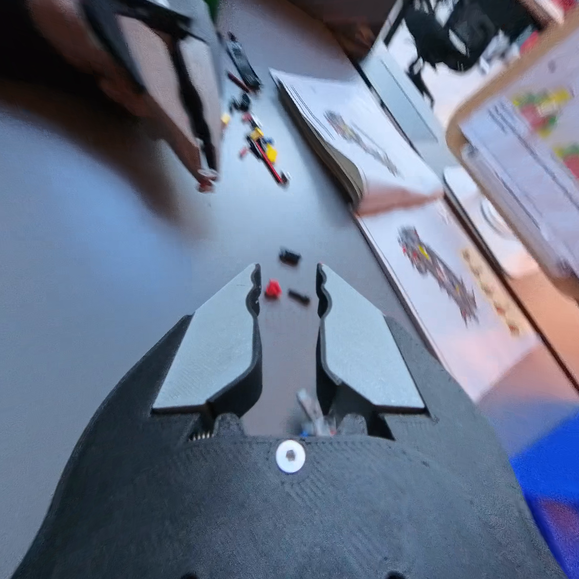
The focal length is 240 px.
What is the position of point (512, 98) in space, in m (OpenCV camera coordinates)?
(0.297, -0.255, 0.323)

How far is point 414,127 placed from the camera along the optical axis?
18.83 inches

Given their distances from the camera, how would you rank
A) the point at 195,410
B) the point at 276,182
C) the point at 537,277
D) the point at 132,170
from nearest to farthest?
the point at 195,410 → the point at 132,170 → the point at 276,182 → the point at 537,277

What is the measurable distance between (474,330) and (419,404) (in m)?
0.316

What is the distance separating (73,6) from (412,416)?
1.004 feet

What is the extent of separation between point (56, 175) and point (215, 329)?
0.757 ft

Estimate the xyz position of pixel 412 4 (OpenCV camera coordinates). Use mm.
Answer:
(871, -2018, 1722)

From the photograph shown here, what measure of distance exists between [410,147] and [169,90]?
425mm

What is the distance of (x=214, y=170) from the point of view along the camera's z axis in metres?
0.205

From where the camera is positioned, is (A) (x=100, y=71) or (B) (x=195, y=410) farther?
(A) (x=100, y=71)

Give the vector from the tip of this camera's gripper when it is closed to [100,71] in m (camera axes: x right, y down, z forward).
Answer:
(-0.158, -0.169, 0.051)

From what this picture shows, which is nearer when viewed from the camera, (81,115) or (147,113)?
(147,113)

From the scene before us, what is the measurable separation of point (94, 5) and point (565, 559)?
480mm

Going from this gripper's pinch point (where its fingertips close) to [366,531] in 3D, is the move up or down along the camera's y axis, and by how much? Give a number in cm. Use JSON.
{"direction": "down", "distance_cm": 5.4}

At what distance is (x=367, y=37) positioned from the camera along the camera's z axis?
524 mm

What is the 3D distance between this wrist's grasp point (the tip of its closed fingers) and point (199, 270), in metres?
0.102

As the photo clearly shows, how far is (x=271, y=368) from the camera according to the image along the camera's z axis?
0.206 metres

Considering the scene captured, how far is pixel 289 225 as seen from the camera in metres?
0.272

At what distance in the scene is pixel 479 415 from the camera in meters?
0.061

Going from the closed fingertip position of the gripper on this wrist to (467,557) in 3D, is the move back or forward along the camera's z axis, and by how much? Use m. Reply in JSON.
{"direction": "back", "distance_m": 0.115}

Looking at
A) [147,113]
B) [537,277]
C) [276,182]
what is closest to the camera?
[147,113]

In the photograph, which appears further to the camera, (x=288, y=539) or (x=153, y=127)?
(x=153, y=127)

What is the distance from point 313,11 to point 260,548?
2.530 ft

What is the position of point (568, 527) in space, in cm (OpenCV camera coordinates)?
(25.1, 21.4, 21.8)

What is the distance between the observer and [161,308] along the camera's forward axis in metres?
0.193

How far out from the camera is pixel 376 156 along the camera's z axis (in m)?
0.352

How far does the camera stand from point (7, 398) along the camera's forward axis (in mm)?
145
